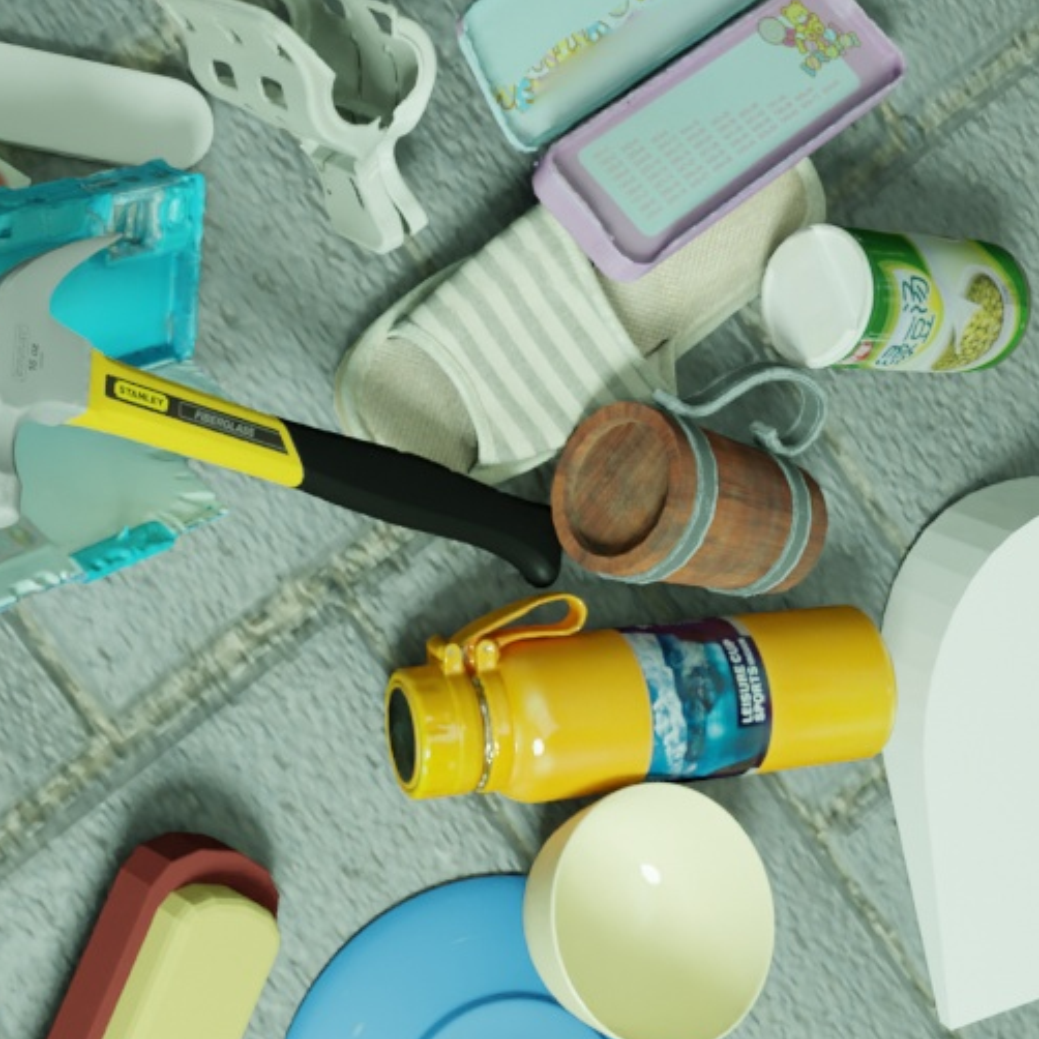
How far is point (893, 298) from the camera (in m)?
0.880
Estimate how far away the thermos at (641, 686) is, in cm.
89.4
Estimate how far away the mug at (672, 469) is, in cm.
88.1
